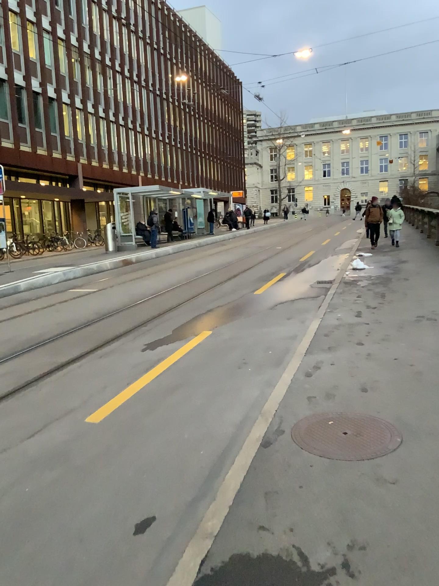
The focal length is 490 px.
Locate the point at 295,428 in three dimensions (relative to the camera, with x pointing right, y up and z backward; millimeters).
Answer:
(554, -1025, -3531)

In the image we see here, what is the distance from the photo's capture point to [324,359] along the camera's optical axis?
195 inches

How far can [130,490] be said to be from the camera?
3.04 m

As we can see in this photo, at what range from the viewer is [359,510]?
2.52 m

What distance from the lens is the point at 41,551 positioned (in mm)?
2514

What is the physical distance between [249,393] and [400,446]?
159cm

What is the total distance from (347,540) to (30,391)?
355cm

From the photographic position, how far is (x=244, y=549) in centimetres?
231

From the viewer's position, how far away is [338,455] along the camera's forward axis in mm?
3088

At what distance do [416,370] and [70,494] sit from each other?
121 inches

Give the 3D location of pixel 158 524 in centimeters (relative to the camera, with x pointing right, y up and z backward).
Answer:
(-33, -130, -267)

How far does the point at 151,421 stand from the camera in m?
4.05

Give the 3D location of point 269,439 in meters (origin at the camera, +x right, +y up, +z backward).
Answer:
(0.36, -1.07, -3.40)

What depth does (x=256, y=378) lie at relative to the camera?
15.9ft

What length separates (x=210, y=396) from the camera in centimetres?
450

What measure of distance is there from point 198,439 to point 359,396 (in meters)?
1.37
